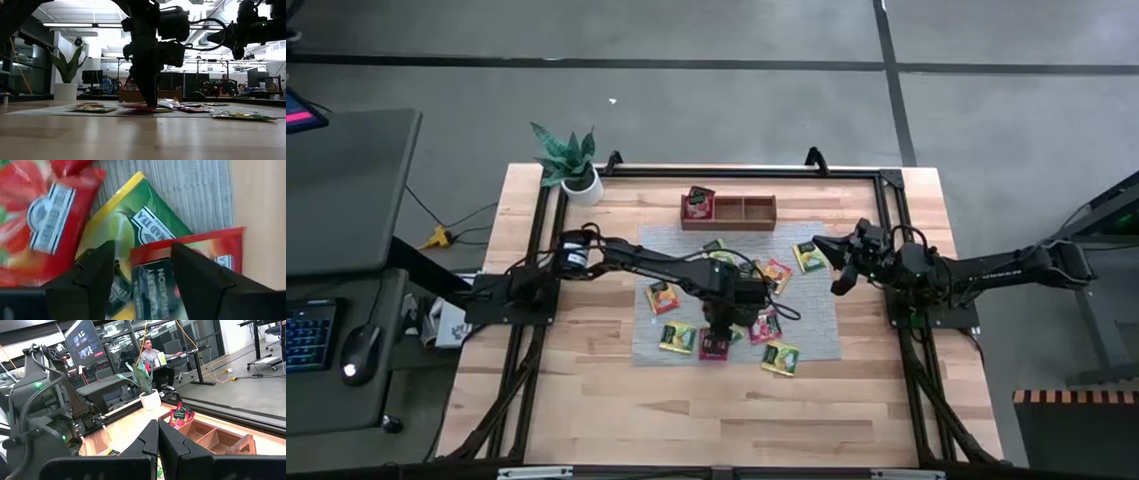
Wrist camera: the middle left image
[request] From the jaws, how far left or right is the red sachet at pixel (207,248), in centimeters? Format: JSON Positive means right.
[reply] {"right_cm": 3.7}
